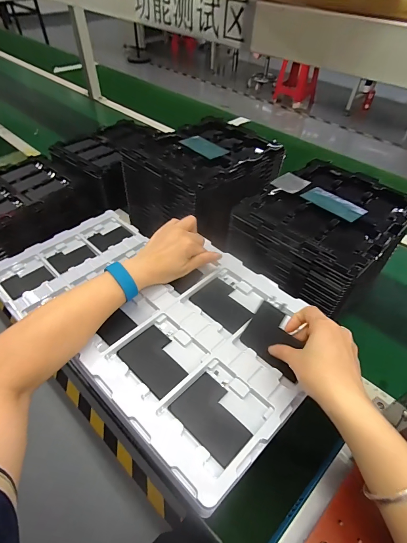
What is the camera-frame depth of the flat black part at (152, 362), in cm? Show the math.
Edge pixels: (134, 338), (177, 385)
Physical size across the view ≈ 8.1 cm
Apparent size = sqrt((177 - 134)^2 + (385 - 338)^2) = 64 px
Focal length ≈ 290 px
Distance = focal length * physical size / apparent size = 290 * 8.1 / 64 = 36.7 cm
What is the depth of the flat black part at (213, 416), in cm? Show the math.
Edge pixels: (187, 389), (243, 448)
Physical size across the view ≈ 9.2 cm
Apparent size = sqrt((243 - 187)^2 + (448 - 389)^2) = 81 px
Distance = focal length * physical size / apparent size = 290 * 9.2 / 81 = 32.9 cm
